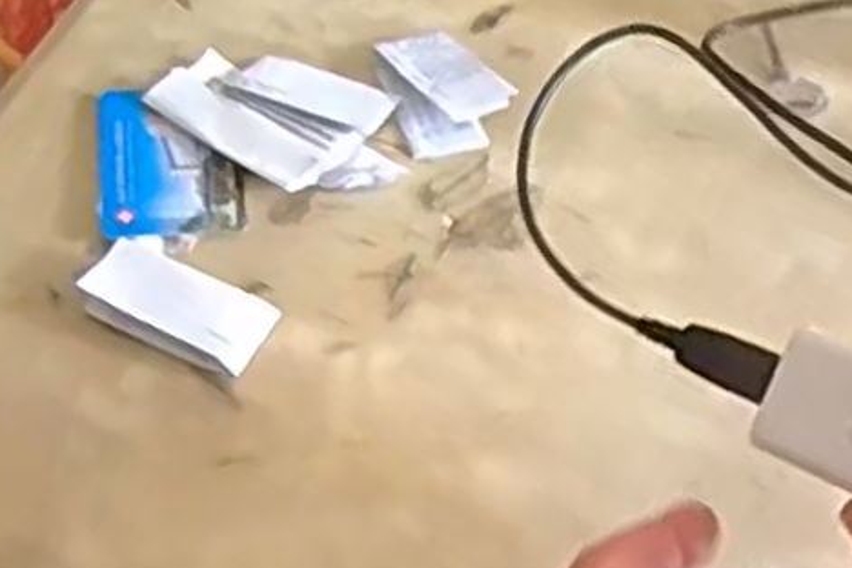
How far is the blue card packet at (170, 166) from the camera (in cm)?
52.7
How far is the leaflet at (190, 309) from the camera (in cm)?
47.3
